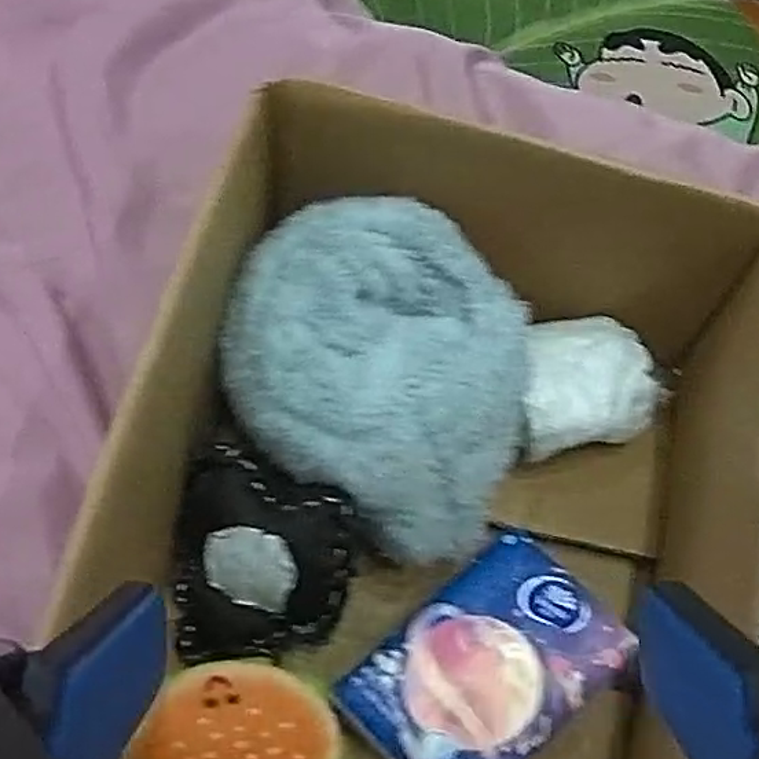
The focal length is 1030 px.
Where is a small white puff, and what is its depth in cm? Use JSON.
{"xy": [589, 384], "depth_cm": 29.3}
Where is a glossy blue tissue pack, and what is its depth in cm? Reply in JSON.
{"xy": [486, 714], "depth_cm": 25.5}
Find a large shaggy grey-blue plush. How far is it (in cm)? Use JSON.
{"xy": [369, 370], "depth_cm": 25.5}
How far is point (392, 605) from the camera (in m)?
0.288
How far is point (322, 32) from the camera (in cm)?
38.5
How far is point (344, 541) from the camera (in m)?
0.260
